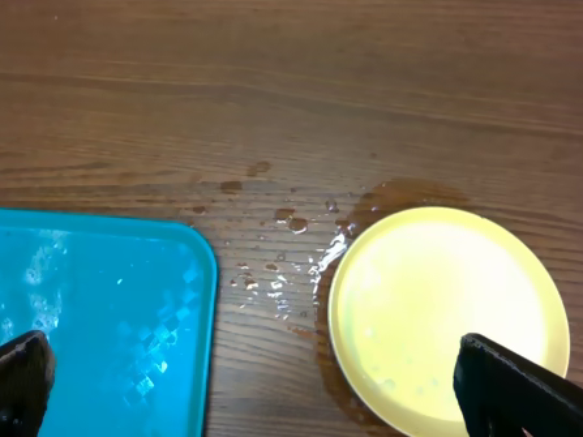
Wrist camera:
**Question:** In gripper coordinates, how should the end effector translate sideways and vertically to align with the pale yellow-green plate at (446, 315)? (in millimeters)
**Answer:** right 164 millimeters and down 166 millimeters

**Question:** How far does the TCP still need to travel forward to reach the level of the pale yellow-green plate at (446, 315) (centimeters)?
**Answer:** about 21.5 centimeters

